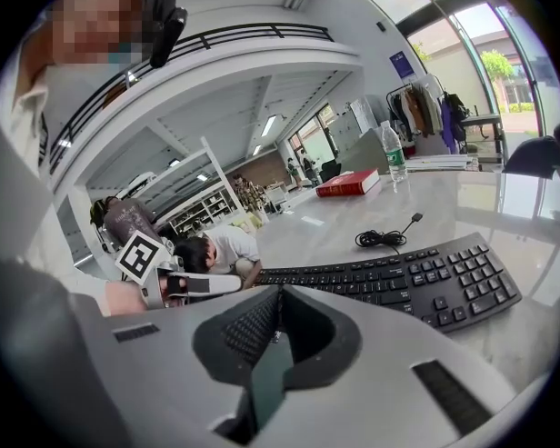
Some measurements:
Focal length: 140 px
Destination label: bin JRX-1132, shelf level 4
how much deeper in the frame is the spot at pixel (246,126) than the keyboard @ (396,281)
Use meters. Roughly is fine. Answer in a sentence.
The extra depth of the spot at pixel (246,126) over the keyboard @ (396,281) is 3.1 m.

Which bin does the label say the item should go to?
JRX-1132

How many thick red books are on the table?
Just one

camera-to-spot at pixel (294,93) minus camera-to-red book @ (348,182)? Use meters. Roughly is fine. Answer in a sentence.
How much farther the spot at pixel (294,93) is than the red book @ (348,182) from the camera: 2.0 m.

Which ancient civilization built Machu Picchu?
Machu Picchu was built by the Inca.

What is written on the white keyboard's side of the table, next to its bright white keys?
The keyboard on the table is black with black keys, not white.

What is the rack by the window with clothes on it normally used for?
It is used for hanging up clothes.

